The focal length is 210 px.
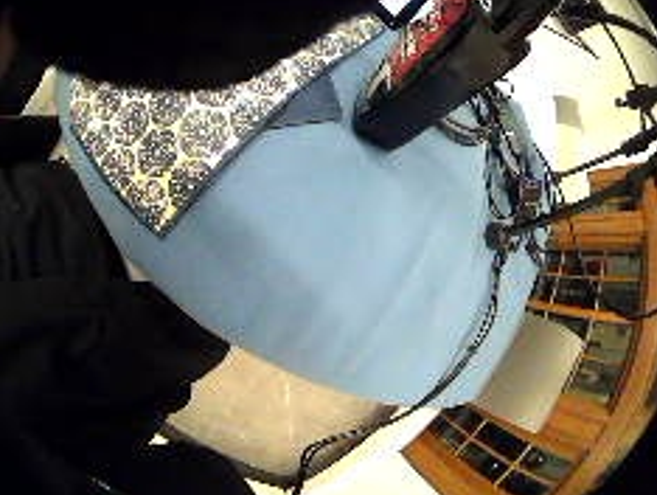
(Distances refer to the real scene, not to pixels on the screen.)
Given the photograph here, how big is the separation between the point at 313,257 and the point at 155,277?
134 mm

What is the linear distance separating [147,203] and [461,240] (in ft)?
1.064

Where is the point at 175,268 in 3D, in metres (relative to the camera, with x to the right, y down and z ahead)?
(-0.123, 0.020, 0.151)

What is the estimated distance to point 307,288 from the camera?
186mm

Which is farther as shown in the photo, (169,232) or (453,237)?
(453,237)

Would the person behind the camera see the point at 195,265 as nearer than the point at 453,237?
Yes

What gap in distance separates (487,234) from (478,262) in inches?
1.56

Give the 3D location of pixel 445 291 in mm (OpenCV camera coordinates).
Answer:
(134, 52, 233)

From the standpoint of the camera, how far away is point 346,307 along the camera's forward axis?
198mm

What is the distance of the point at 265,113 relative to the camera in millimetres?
158

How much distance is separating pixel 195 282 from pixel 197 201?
66mm

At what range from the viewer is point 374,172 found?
20.0 cm

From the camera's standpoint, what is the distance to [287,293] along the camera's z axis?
7.14 inches

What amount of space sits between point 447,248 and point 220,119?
0.866 ft

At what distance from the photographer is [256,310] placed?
0.175 meters

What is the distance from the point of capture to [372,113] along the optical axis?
6.36 inches

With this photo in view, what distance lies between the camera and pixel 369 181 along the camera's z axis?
0.650ft

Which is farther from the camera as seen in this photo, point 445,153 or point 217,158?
point 445,153

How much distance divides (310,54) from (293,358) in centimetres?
29.4

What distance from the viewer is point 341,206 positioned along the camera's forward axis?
190 mm

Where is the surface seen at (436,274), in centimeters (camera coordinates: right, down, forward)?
(12.0, 3.1, 22.7)
